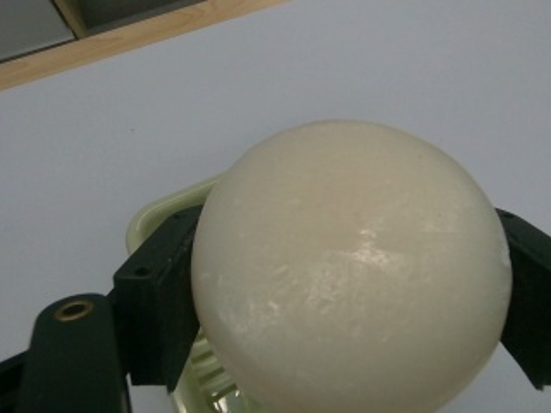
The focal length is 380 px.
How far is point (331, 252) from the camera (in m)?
0.07
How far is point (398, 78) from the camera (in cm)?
28.0
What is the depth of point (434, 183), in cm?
7.6
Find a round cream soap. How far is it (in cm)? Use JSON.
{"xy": [352, 265], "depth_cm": 6.6}
